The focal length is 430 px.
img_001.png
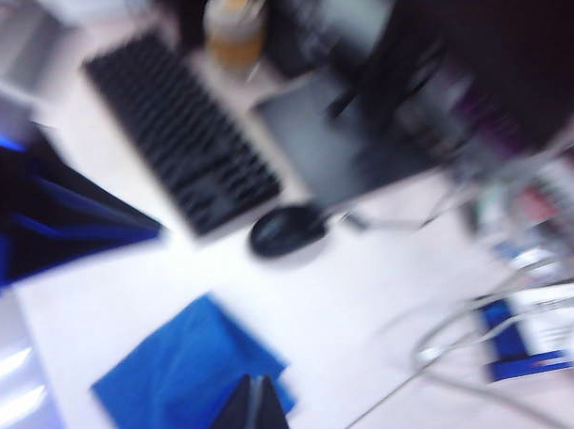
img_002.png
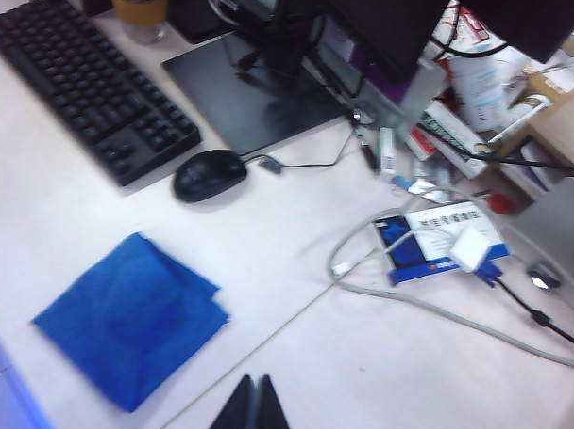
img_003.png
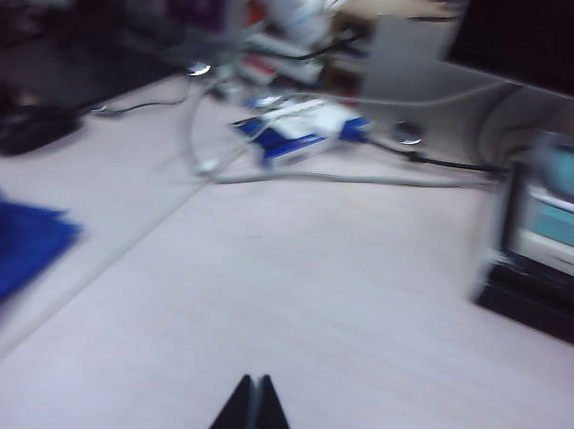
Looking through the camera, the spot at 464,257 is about 472 mm away.
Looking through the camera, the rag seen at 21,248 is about 401 mm away.
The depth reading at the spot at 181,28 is 708 mm.
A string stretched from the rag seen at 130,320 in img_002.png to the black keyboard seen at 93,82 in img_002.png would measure 368 mm.
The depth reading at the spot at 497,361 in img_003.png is 375 mm.
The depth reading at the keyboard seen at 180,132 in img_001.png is 605 mm.
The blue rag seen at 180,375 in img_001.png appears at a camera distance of 406 mm.
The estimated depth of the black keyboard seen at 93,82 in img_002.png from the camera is 629 mm.
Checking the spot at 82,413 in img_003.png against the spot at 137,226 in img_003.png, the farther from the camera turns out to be the spot at 137,226 in img_003.png.
